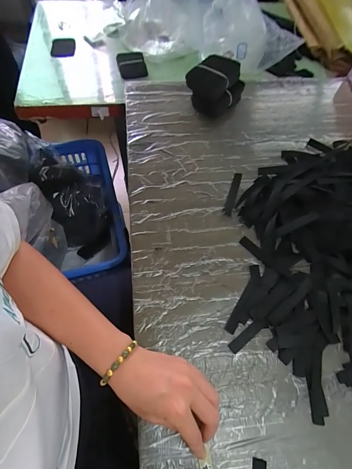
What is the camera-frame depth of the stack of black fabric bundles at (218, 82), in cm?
58.5
